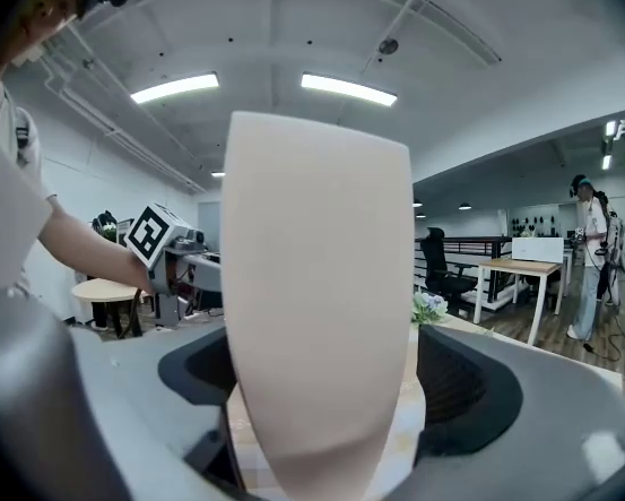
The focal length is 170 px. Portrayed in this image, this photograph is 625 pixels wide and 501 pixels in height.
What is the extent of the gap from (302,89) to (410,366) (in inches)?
148.58

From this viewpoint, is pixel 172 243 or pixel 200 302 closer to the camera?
pixel 172 243

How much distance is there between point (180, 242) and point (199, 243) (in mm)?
50

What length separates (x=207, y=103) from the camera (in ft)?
7.879

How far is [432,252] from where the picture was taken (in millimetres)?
1930

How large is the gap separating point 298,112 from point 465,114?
121.22 inches

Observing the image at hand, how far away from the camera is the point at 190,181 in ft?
13.216

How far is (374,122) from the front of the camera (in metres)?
3.105

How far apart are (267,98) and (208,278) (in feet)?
12.368

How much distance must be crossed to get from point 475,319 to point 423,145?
2992 millimetres

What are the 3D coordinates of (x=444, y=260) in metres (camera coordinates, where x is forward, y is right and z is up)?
(1.979, 1.832, -0.162)

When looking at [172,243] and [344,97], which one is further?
[344,97]

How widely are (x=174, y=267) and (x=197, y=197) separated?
6355 millimetres

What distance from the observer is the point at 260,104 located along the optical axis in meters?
2.675

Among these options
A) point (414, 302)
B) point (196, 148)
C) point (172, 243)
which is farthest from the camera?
point (196, 148)

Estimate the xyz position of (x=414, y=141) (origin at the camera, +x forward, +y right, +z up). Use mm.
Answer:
(2644, 1969, 2145)

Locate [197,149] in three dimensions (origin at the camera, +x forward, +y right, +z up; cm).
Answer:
(399.6, -335.6, 279.4)

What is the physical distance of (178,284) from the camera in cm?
19.9

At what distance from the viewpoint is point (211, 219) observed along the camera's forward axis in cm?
517.5

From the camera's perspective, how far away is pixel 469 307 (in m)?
1.719

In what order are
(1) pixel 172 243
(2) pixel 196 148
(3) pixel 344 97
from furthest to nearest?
1. (2) pixel 196 148
2. (3) pixel 344 97
3. (1) pixel 172 243

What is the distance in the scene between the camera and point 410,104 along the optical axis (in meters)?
2.259
